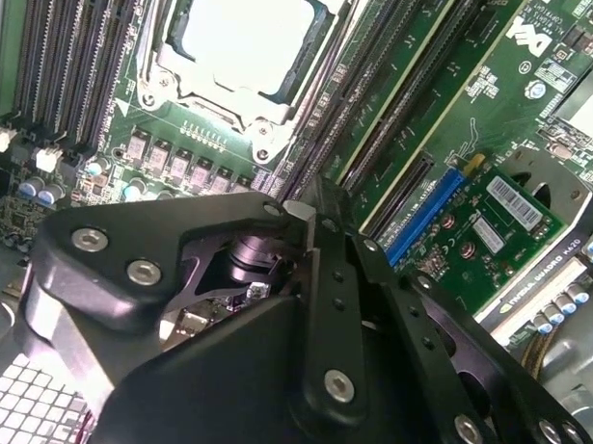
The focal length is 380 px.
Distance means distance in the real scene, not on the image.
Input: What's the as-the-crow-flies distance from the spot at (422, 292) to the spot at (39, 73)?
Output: 17.9 centimeters
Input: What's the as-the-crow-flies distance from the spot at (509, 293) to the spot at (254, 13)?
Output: 14.1 centimeters
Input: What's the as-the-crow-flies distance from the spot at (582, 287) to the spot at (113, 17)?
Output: 27.6 centimeters
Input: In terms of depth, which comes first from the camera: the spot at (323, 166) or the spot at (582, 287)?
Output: The spot at (323, 166)
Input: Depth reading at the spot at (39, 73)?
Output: 16.3 centimeters
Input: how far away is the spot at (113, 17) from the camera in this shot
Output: 15.2 centimeters
